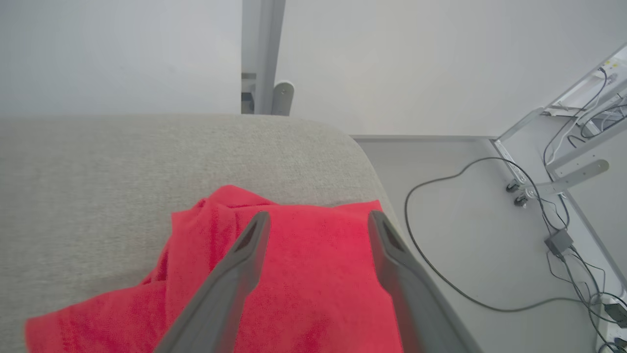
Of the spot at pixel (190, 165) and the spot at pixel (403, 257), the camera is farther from the spot at pixel (190, 165).
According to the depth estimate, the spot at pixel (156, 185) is 0.23 m from the camera.
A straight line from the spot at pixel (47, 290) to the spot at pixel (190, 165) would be 0.15 m long.
